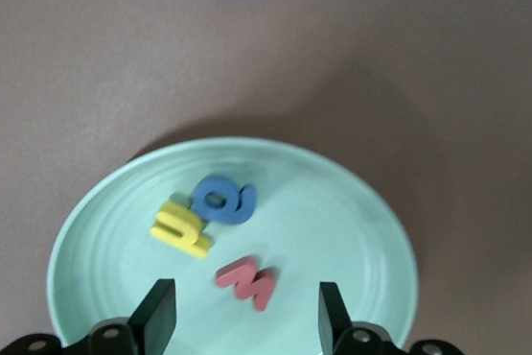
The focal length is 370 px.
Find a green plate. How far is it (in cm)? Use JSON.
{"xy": [319, 226], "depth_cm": 20.8}
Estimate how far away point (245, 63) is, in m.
0.18
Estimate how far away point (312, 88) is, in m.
0.19
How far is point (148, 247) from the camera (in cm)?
21.3
